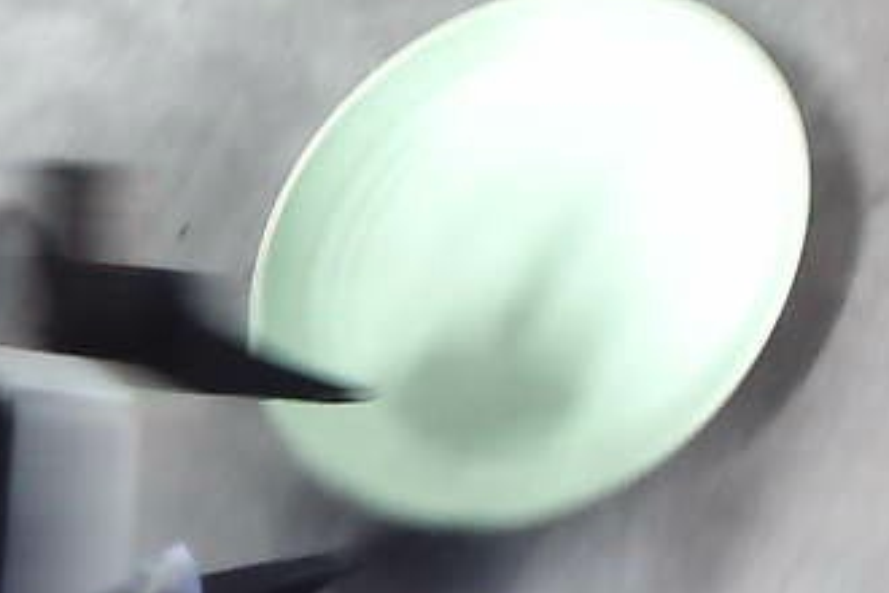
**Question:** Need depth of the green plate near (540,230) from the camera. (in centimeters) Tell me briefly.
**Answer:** The camera is separated from the green plate near (540,230) by 42.9cm.

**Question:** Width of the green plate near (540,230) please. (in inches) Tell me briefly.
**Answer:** The real-world width of the green plate near (540,230) is close to 8.0in.

